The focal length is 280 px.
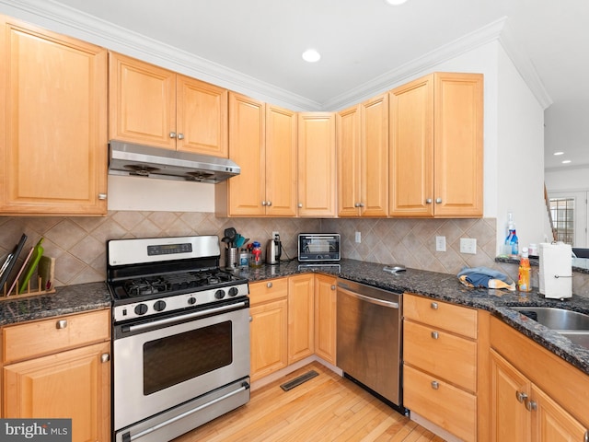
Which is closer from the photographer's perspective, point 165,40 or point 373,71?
point 165,40

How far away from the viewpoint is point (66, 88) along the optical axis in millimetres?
1610

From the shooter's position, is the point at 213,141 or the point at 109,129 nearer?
the point at 109,129

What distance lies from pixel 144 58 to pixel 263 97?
111 centimetres

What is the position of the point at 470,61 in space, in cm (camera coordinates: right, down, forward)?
(133, -120, 208)

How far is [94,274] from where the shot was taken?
1.96 metres

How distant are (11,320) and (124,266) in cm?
77

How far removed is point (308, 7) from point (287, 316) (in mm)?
2249

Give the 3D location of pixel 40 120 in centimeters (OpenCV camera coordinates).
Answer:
(-141, -56, 154)

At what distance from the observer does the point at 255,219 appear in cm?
280

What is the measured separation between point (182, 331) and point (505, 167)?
252 cm

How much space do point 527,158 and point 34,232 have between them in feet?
12.4

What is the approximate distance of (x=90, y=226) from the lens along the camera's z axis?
1.95 m

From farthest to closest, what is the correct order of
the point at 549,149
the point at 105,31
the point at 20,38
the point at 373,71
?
the point at 549,149
the point at 373,71
the point at 105,31
the point at 20,38

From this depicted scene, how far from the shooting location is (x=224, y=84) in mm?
2598

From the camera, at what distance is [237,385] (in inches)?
76.9

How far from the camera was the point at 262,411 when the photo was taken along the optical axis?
78.3 inches

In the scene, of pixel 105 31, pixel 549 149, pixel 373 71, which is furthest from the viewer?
pixel 549 149

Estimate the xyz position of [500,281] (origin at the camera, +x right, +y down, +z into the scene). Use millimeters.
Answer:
(1308, 383, 1758)

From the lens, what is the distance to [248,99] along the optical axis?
7.89 ft

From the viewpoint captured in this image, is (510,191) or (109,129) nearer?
(109,129)

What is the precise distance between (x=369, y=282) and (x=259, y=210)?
3.65 ft

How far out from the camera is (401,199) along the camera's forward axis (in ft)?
7.22
